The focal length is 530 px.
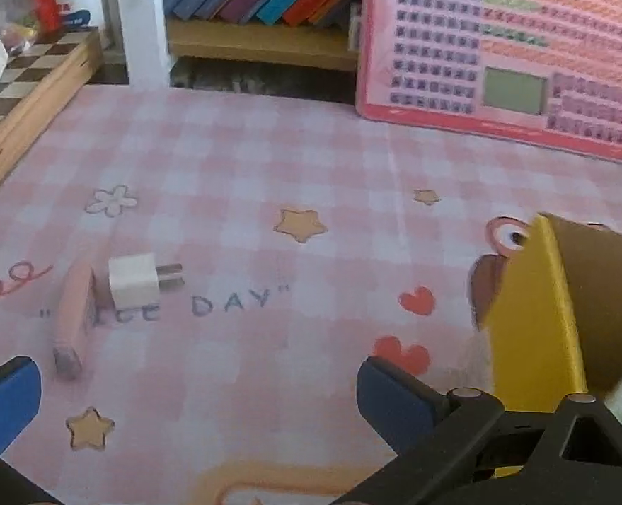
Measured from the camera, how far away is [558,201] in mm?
436

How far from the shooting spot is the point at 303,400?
278 mm

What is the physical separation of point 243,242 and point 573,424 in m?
0.294

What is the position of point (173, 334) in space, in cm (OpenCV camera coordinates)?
(-8.0, 4.8, 29.9)

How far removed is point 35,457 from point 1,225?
0.197 meters

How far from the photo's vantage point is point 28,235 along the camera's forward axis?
1.123ft

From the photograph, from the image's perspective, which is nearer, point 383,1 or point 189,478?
point 189,478

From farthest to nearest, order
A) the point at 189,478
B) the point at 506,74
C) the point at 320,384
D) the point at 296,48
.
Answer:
the point at 296,48, the point at 506,74, the point at 320,384, the point at 189,478

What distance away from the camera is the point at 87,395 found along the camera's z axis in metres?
0.262

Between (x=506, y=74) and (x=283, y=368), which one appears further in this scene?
(x=506, y=74)

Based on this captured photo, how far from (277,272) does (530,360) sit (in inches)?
7.29

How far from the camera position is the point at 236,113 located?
48.3cm

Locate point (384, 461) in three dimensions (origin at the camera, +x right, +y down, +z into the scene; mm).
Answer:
(42, 107, 257)

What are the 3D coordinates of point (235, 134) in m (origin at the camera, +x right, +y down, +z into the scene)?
(-0.065, -0.105, 0.456)

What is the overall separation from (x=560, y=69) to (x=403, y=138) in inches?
7.36

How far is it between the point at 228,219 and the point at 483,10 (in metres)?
0.321

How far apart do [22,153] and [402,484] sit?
1.467 ft

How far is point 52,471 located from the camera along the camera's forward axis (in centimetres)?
22.7

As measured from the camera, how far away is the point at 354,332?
0.315 m

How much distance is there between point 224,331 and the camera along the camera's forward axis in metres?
0.305

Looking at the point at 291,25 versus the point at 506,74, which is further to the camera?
the point at 291,25

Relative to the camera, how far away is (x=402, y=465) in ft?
0.236

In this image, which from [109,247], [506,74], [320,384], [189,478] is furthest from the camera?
[506,74]
